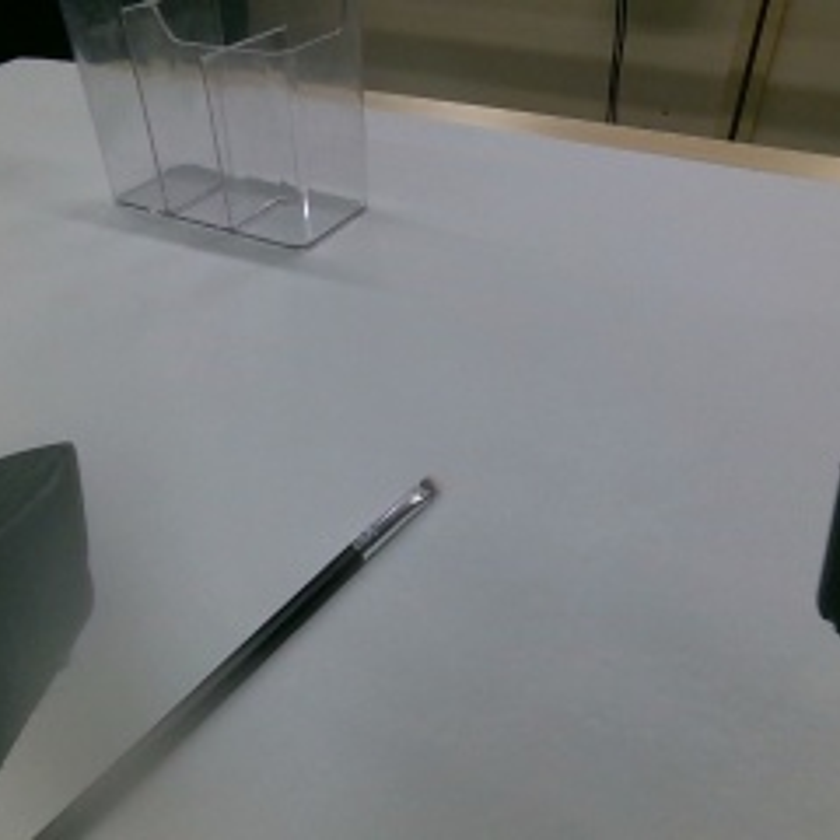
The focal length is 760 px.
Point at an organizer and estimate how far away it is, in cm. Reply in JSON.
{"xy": [218, 78], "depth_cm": 31.3}
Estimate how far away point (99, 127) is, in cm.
36.9
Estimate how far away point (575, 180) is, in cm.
39.6
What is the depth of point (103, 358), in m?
0.28
